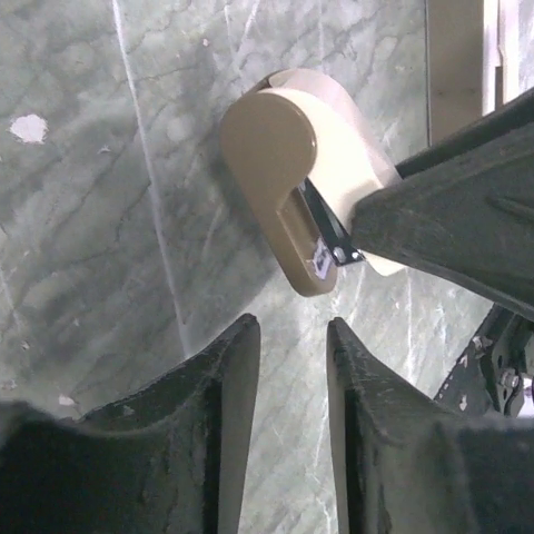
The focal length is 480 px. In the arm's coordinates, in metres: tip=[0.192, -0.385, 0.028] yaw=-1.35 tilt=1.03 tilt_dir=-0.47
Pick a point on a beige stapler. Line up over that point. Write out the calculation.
Beige stapler: at (307, 160)
Spot straight below the gripper: (244, 312)
Offset right in the picture ≈ -0.012 m (measured in the arm's xy plane; from this camera angle, the point appears right of the landing spot)
Offset up in the picture ≈ 0.049 m
Picture right, in the arm's axes = (cos(yaw), sin(yaw)) = (cos(-1.35), sin(-1.35)) = (0.219, -0.976)
Picture up, in the arm's axes = (-sin(yaw), cos(yaw)) = (0.976, 0.219)
Move = offset right × picture right + offset up × picture up = -0.012 × (0.219, -0.976) + 0.049 × (0.976, 0.219) = (0.045, 0.022) m
New position = tip + move = (0.192, -0.385) + (0.045, 0.022) = (0.237, -0.363) m
Distance to move = √(0.045² + 0.022²) = 0.050 m
Lined up before moving (within 0.02 m)? 0.050 ≥ 0.02, so no
